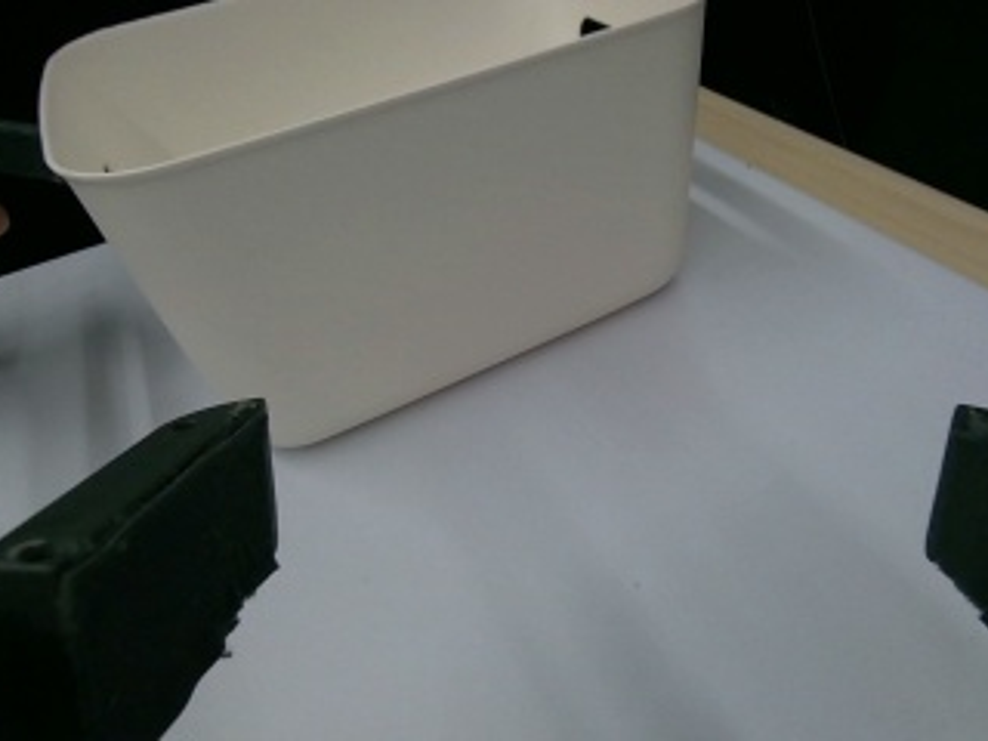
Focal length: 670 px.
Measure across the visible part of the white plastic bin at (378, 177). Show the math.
True size ≈ 24.3 cm
Edges: (100, 223), (683, 223)
Size in the image = 683 - 100 = 583 px
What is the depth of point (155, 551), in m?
0.064
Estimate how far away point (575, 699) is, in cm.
21.9
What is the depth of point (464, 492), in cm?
28.4
